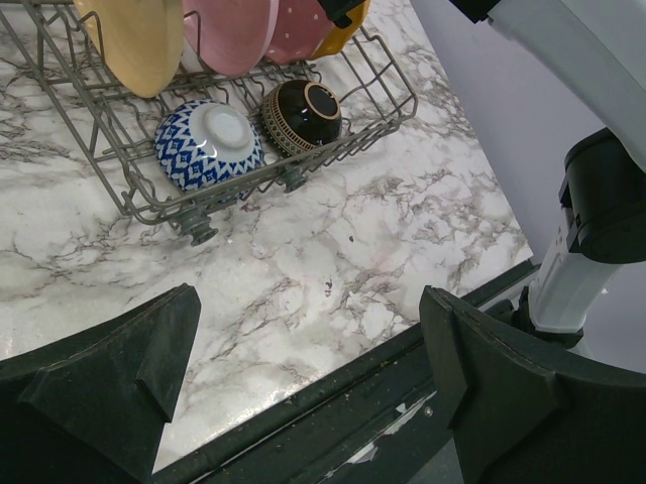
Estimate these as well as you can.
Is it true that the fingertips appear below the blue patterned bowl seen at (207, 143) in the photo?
Yes.
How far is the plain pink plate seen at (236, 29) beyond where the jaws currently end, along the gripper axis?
38.9 cm.
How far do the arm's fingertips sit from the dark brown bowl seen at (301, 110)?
37.0 cm.
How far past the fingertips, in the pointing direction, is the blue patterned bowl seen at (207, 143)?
24.3 cm.
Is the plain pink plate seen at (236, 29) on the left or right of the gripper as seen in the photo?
Left.
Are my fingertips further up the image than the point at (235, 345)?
Yes.
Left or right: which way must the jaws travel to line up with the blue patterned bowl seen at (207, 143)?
Left.
